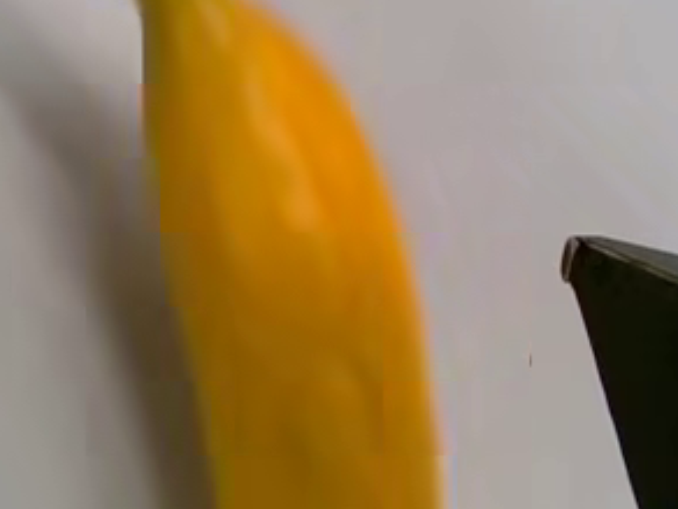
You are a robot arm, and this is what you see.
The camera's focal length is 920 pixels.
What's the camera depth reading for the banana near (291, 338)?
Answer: 128 mm
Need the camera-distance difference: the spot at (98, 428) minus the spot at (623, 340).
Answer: 53 mm
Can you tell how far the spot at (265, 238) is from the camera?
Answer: 128 mm
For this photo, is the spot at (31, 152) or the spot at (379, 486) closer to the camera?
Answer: the spot at (379, 486)
